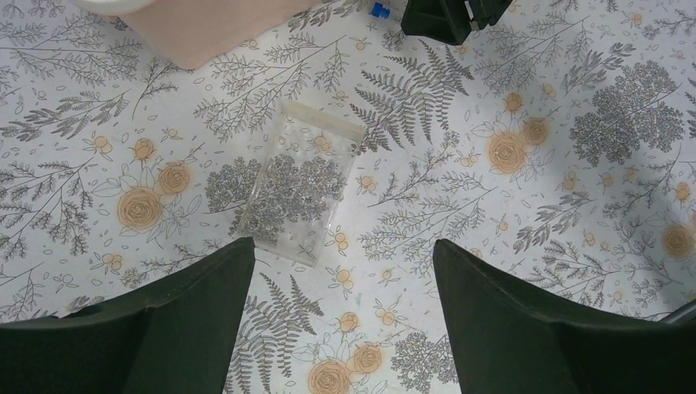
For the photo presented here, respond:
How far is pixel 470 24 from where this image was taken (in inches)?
10.95

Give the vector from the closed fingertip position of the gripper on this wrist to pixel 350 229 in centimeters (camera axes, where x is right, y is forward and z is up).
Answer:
(0.2, 19.6, -0.9)

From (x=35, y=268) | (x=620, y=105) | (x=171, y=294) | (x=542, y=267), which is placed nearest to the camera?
(x=171, y=294)

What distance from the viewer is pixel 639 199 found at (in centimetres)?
38.6

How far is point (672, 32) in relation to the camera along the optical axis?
1.340 feet

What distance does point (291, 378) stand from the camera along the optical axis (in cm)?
32.7

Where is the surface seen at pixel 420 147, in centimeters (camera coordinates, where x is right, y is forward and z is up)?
(7.2, 36.0, 5.5)

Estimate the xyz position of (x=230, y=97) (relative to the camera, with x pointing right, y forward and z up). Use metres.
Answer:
(-0.116, 0.341, 0.100)

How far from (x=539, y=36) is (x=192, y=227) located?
0.42m

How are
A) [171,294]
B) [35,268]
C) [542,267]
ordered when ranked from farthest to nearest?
[542,267] > [35,268] > [171,294]

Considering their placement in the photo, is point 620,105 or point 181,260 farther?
point 620,105

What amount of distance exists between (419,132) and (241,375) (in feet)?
0.95

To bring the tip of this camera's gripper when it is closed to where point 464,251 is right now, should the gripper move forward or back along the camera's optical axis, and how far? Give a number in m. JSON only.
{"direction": "back", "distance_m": 0.022}

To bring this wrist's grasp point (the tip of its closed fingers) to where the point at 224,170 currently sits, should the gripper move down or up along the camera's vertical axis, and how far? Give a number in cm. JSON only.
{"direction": "up", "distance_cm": 4.8}

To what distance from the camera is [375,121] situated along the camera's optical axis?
0.36m

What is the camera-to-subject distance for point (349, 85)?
35.6 cm

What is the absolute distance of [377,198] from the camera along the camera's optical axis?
35.1 cm

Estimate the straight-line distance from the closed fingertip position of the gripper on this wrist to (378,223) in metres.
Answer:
0.20

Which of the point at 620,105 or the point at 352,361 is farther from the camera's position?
the point at 620,105

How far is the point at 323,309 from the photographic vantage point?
1.102 feet

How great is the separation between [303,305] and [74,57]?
316mm

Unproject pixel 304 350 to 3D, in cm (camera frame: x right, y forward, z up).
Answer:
(-4.2, 33.1, -14.1)

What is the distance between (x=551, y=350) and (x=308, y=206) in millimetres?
288

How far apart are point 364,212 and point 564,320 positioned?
283 mm

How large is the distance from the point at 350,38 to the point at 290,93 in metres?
0.09

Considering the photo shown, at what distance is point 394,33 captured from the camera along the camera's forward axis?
366 millimetres

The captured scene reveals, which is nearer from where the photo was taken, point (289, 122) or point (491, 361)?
point (491, 361)
